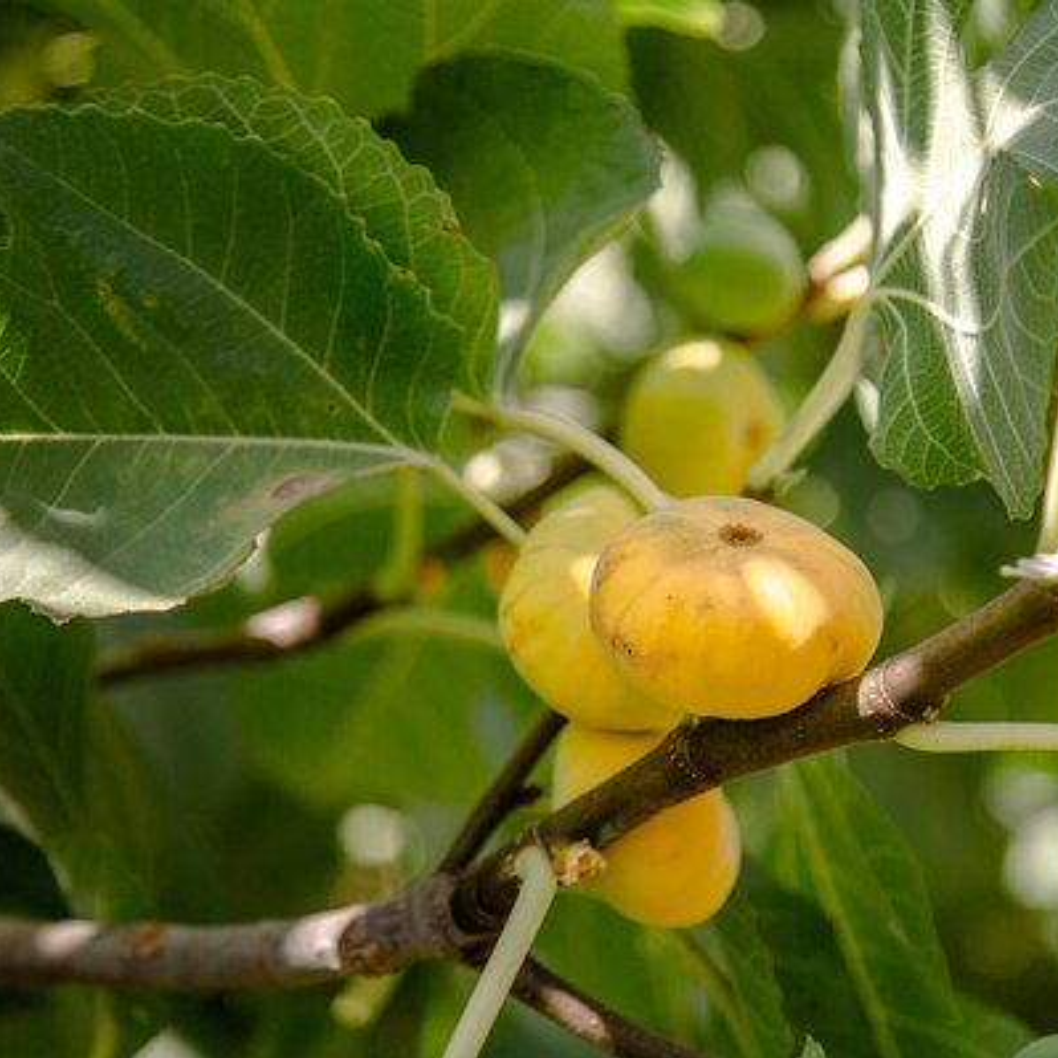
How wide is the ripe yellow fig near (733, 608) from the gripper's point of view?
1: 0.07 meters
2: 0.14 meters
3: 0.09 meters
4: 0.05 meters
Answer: 4
